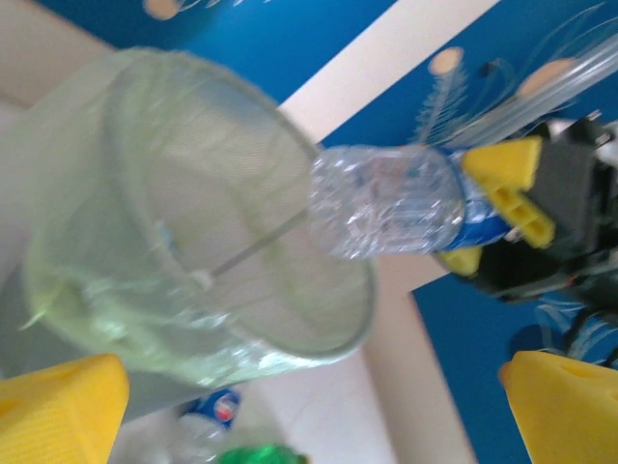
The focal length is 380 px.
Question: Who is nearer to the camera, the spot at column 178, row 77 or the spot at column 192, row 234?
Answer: The spot at column 178, row 77

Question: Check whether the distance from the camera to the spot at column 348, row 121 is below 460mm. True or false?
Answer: False

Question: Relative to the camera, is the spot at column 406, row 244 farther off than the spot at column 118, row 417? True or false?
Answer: True

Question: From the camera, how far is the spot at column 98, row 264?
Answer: ~175mm

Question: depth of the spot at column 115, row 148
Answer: ~195mm

